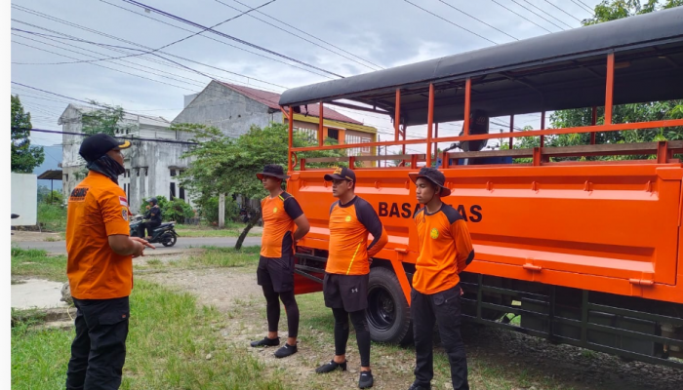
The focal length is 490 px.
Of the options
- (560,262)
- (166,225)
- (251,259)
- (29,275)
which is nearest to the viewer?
(560,262)

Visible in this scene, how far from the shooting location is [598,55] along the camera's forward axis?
3.72 metres

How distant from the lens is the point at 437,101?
21.0 ft

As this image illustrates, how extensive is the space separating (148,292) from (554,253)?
6.00m

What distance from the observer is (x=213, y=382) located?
13.2 ft

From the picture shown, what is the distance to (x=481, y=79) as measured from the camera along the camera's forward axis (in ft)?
16.3

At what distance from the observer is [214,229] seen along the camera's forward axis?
23875 mm

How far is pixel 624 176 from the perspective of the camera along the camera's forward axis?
355 centimetres

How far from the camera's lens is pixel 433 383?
4184mm

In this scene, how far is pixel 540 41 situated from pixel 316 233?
3.23m

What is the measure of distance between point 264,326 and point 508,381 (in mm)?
2978

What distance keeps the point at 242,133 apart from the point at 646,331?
25.2 meters

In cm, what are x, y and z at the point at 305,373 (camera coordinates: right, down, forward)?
(-32, 160, 435)

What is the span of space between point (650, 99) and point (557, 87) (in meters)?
0.95

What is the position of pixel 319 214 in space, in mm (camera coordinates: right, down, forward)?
(-268, 244, 5914)

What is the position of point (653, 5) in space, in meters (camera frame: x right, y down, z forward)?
(6.08, -3.70, 9.46)

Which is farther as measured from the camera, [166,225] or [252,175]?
[166,225]

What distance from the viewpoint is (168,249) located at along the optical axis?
1482cm

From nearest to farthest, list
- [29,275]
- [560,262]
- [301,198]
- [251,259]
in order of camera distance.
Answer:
[560,262] → [301,198] → [29,275] → [251,259]

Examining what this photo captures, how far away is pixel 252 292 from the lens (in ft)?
26.5

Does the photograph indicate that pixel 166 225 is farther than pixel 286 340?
Yes

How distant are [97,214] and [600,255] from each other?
139 inches

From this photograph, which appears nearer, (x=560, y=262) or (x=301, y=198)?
(x=560, y=262)
